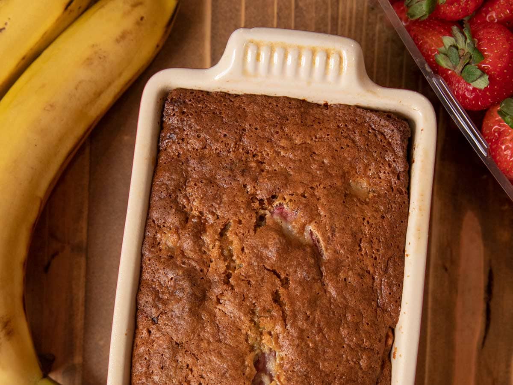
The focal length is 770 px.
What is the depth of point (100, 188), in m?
0.40
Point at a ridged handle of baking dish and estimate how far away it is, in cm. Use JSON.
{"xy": [292, 59], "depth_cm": 35.2}
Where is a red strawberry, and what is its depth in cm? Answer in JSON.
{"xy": [428, 37], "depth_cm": 37.5}
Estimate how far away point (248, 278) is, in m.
0.35
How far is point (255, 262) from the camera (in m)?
0.35
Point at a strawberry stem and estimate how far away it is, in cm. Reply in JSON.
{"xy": [462, 56], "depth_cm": 36.2}
